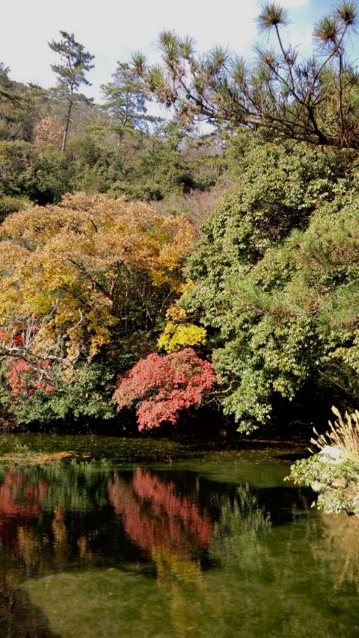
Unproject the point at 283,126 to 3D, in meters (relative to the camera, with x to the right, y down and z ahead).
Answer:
(0.98, -1.82, 4.93)

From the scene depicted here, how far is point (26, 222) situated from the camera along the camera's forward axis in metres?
13.6

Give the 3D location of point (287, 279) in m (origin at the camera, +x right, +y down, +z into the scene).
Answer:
(1.85, -0.68, 8.92)

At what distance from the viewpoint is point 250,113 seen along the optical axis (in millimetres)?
4773

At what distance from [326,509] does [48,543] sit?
3.33 m

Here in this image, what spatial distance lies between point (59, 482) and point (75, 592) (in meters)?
4.07

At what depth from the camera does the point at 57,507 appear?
6797mm

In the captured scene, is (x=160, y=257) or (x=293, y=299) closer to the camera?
(x=293, y=299)

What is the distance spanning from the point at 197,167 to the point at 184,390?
55.0ft

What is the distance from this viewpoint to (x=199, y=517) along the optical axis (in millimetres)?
6531

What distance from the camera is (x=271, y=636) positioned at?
11.8 ft

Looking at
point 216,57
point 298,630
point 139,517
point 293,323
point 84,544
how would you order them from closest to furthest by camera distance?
1. point 298,630
2. point 216,57
3. point 84,544
4. point 139,517
5. point 293,323

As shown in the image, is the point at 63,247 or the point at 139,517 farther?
the point at 63,247

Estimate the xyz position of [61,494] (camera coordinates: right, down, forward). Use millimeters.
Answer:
(-1683, 2505, 7453)

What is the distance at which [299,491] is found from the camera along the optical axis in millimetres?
7773

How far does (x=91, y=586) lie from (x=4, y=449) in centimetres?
743

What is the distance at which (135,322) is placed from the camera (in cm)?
1398

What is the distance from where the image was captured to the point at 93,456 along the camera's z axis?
10398 mm

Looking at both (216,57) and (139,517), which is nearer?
(216,57)

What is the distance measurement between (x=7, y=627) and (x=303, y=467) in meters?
4.00

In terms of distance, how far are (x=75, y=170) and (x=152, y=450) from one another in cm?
1811

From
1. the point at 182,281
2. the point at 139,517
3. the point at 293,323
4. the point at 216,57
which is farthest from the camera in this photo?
the point at 182,281

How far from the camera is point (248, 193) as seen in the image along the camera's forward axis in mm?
10289
